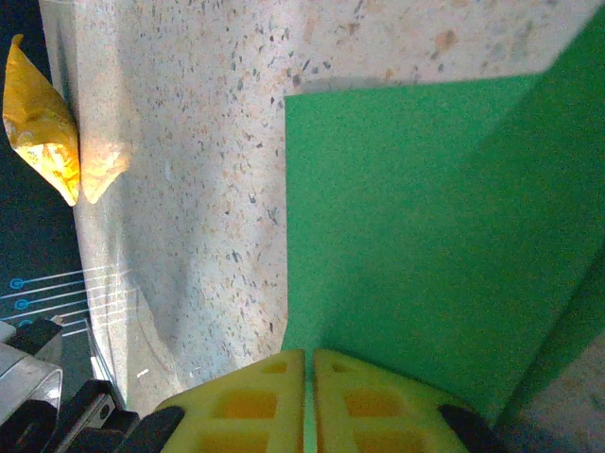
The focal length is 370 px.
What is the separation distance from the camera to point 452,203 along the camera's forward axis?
0.204ft

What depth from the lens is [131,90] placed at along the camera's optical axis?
0.685 feet

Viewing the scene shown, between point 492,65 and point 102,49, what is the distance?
273mm

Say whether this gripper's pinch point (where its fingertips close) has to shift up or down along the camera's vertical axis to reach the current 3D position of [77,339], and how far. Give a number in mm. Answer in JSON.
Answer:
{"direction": "down", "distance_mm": 161}

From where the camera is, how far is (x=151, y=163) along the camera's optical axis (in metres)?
0.199

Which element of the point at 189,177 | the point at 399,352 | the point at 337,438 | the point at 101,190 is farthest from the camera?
the point at 101,190

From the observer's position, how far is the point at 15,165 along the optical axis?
0.564m

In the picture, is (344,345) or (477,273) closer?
(477,273)

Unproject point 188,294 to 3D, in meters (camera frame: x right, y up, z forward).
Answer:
(-0.057, -0.032, 0.184)

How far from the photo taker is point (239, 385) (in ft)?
0.234

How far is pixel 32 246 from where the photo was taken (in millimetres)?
594

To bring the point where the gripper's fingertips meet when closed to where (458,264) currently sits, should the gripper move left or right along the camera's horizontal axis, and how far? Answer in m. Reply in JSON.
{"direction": "right", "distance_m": 0.025}

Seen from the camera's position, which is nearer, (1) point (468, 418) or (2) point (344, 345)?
(1) point (468, 418)

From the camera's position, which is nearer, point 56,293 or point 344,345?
point 344,345

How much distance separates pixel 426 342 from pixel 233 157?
8.5cm

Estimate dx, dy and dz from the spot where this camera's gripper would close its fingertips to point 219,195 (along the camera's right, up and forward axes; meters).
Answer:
(-0.033, 0.047, 0.044)

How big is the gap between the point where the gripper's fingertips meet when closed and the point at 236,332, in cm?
5.9

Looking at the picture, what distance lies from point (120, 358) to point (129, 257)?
0.183 meters

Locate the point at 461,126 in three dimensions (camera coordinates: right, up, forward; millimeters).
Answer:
(25, 16, 59)

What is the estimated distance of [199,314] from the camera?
17.6 centimetres

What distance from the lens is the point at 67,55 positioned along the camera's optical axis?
378mm

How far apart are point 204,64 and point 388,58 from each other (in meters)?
0.084

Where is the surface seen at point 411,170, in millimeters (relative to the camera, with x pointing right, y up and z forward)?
(19, 11, 67)

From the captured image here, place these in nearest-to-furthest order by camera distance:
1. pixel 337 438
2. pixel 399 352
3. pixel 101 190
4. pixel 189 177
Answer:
1. pixel 337 438
2. pixel 399 352
3. pixel 189 177
4. pixel 101 190

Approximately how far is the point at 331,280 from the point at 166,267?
0.476 feet

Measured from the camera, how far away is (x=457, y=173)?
60mm

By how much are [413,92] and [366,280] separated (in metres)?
0.039
